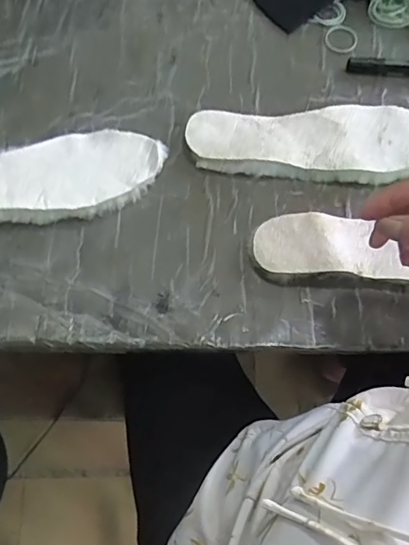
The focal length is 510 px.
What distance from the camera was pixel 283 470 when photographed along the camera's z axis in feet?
1.08

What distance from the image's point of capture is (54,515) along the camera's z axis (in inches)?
42.11

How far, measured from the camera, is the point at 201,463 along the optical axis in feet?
1.71

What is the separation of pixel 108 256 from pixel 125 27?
32.4cm

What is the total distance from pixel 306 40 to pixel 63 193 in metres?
0.35

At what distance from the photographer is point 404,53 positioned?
0.65 m

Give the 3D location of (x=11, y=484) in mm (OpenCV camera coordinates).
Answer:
(-433, 476, 1093)

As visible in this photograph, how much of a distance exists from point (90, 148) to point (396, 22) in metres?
0.42

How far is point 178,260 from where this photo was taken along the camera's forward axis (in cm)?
52.3

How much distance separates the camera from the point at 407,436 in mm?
253

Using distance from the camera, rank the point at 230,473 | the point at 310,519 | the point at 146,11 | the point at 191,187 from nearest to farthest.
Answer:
the point at 310,519 → the point at 230,473 → the point at 191,187 → the point at 146,11

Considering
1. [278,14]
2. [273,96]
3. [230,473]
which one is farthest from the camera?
[278,14]

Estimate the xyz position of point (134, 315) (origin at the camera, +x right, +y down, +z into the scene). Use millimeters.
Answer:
(-67, 44, 496)

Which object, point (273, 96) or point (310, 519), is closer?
point (310, 519)

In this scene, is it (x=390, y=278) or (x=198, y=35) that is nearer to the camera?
(x=390, y=278)

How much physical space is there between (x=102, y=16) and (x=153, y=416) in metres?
0.49

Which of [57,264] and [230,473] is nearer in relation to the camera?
[230,473]

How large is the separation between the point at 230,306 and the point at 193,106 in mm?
262

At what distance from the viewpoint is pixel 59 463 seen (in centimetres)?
111.3

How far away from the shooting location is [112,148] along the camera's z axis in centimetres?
57.9

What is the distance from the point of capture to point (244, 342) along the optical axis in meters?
0.48

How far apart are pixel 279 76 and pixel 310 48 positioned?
5.3cm

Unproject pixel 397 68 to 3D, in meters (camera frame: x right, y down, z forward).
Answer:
(0.229, -0.236, 0.646)
